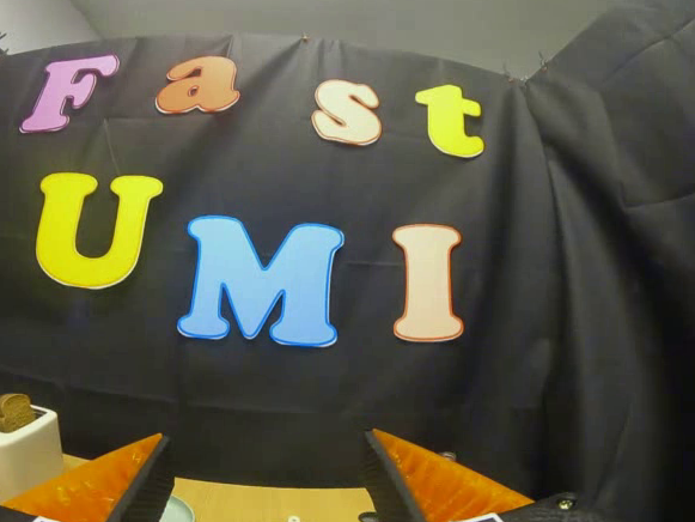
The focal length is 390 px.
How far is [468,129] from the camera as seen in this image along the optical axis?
1.067m

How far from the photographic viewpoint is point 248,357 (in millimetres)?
772

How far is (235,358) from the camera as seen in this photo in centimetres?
76.6

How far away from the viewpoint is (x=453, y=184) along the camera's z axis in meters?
0.986

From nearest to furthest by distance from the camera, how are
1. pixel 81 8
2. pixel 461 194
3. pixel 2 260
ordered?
1. pixel 2 260
2. pixel 461 194
3. pixel 81 8

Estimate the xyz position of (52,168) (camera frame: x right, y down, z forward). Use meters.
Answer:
(-0.730, -0.285, 0.733)

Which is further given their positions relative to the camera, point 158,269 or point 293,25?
point 293,25

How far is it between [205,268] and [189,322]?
139 mm

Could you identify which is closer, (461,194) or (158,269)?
(158,269)

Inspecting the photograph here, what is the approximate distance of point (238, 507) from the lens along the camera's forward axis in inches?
21.84

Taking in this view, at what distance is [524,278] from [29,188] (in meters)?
1.266

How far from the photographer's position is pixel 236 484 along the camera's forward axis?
2.270 feet

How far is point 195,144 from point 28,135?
0.485 m

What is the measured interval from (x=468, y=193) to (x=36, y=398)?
124.2 centimetres

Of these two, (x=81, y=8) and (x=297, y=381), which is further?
(x=81, y=8)

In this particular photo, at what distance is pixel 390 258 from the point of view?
889mm

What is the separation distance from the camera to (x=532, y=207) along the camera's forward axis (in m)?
0.957

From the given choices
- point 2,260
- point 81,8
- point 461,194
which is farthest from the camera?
point 81,8

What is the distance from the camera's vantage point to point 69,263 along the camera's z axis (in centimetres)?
71.4

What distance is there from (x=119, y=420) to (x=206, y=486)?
0.266 meters

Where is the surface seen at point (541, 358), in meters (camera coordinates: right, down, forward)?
(0.476, 0.250, 0.807)

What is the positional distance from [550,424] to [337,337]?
1.853ft

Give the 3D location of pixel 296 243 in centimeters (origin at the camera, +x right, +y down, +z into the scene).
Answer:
(-11.4, -4.4, 85.2)
